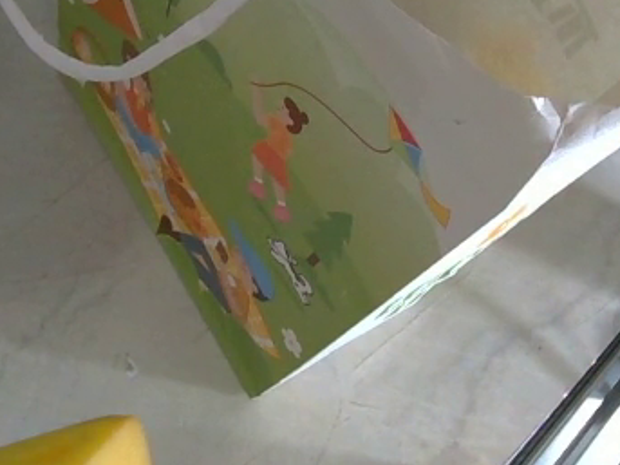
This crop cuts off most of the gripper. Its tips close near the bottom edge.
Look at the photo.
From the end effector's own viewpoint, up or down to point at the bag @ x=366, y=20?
Up, toward the bag @ x=366, y=20.

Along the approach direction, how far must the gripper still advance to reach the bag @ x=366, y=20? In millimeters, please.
The bag @ x=366, y=20: 88 mm.

